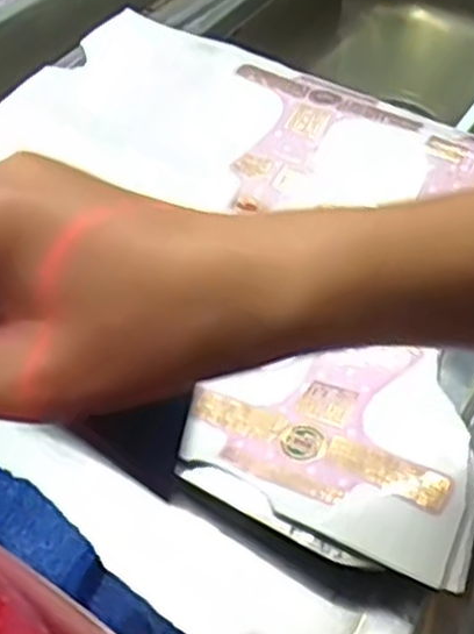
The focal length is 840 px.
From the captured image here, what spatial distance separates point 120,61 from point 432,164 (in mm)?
244

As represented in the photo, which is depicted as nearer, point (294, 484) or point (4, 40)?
point (294, 484)

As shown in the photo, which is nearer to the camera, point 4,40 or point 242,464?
point 242,464

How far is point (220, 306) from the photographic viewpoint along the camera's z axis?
23.1 cm

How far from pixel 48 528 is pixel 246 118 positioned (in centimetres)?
30.2

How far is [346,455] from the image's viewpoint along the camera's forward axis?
1.271 ft

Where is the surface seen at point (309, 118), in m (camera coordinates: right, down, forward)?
(0.049, -0.134, 0.558)

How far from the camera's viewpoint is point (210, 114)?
57.3 centimetres

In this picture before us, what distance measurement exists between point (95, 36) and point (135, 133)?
0.129 m

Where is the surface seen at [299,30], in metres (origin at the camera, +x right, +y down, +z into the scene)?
(0.074, -0.339, 0.973)

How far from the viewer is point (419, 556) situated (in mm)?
350

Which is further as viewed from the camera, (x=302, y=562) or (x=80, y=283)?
(x=302, y=562)

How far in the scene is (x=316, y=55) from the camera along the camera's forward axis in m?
1.013

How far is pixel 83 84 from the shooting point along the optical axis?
59.1cm

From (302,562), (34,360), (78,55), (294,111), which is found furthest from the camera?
(78,55)

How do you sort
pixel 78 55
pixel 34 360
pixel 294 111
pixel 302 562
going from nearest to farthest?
pixel 34 360 < pixel 302 562 < pixel 294 111 < pixel 78 55

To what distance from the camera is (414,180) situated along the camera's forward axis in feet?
1.721

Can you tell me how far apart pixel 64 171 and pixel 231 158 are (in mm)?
309

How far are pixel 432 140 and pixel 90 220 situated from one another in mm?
369

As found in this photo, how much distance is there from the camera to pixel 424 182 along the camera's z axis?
0.522 m

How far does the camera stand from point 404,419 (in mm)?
394

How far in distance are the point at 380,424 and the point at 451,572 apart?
0.075 meters

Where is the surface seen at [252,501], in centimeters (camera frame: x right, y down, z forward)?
(0.7, 7.9, 37.3)
